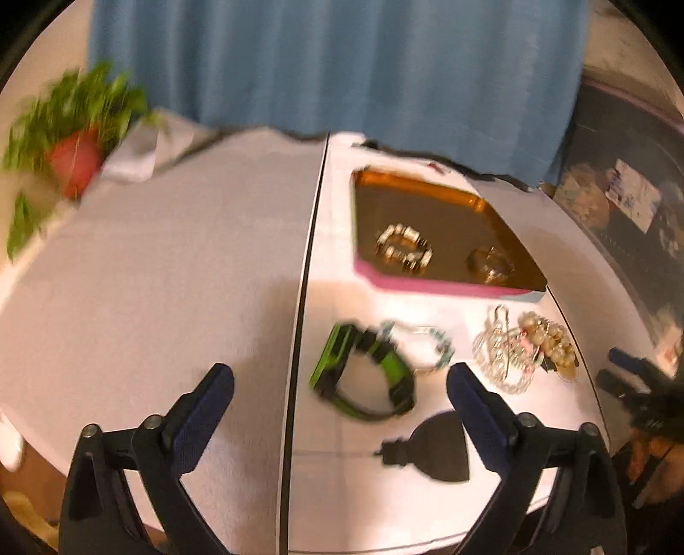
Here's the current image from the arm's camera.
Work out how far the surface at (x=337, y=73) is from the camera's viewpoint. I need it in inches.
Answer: 17
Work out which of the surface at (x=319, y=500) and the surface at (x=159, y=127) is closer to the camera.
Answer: surface at (x=319, y=500)
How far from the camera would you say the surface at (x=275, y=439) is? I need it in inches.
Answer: 6
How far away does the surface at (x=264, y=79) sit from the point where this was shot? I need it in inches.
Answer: 17
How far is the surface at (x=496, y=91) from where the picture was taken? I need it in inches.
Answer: 14
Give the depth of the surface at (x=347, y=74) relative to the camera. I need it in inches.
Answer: 17
